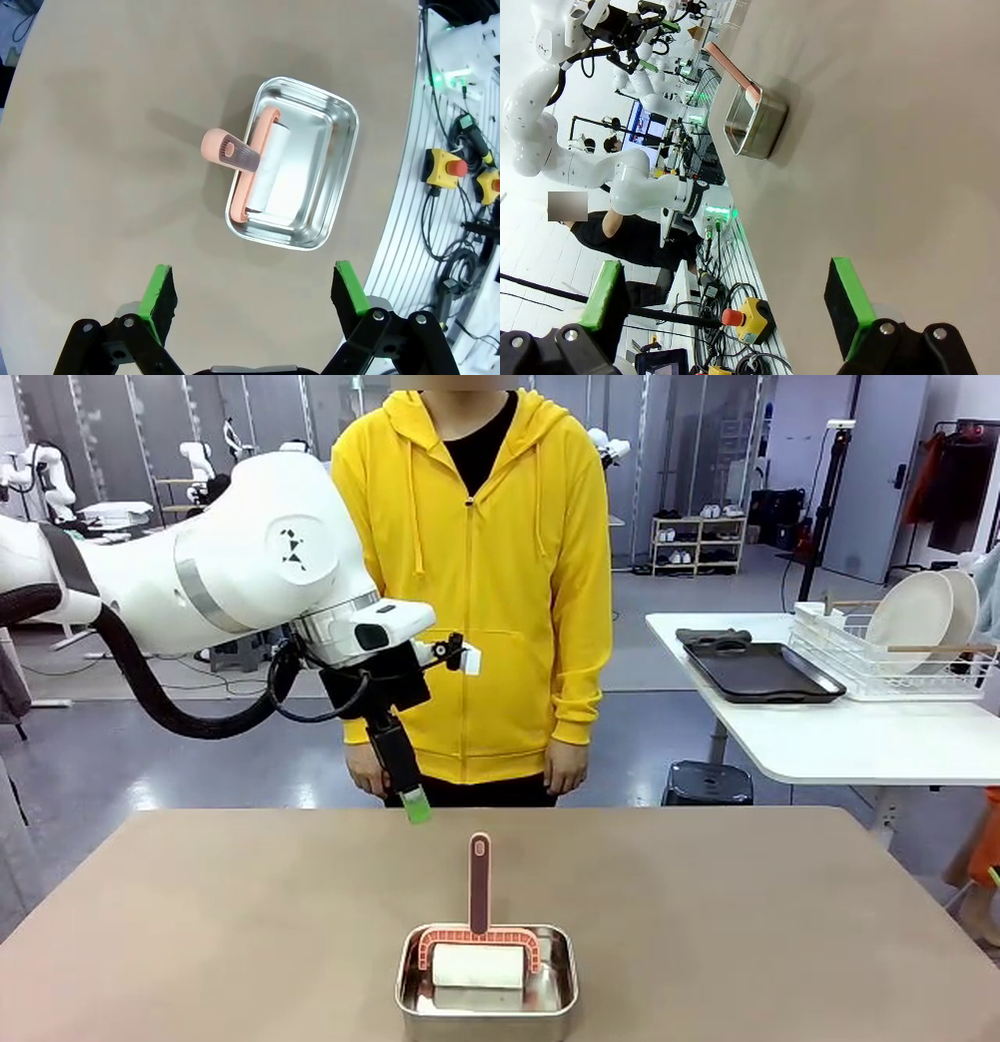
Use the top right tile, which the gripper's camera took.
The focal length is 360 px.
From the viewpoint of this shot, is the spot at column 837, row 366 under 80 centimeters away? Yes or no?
Yes
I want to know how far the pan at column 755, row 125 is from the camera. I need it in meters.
0.586 meters
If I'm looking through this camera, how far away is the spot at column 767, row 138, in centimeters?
61.0 centimeters
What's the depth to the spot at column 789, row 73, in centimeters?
64.5 centimeters
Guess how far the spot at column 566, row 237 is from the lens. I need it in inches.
152.0 inches
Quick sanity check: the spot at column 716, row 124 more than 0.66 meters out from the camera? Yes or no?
Yes
